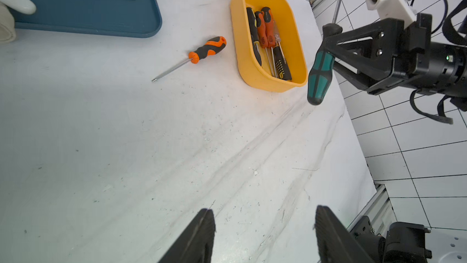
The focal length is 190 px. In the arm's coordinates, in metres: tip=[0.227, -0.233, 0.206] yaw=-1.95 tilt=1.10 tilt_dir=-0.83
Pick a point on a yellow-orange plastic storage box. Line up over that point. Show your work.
Yellow-orange plastic storage box: pixel (252, 72)
Spot straight below the gripper: (158, 211)
Gap right in the picture ≈ 0.099 m
Gap up in the picture ≈ 0.212 m
Picture right, in the arm's axes = (cos(yaw), sin(yaw)) = (cos(-1.95), sin(-1.95)) = (-0.370, -0.929)
Picture up, in the arm's axes = (-sin(yaw), cos(yaw)) = (0.929, -0.370)
Move = gap right * picture right + gap up * picture up = 0.099 * (-0.370, -0.929) + 0.212 * (0.929, -0.370) = (0.160, -0.170) m
Goal = tip + move = (0.227, -0.233) + (0.160, -0.170) = (0.387, -0.403) m
Length of the move = sqrt(0.160^2 + (-0.170)^2) = 0.233 m
Lined up before moving (within 0.02 m)? 0.233 >= 0.02, so no
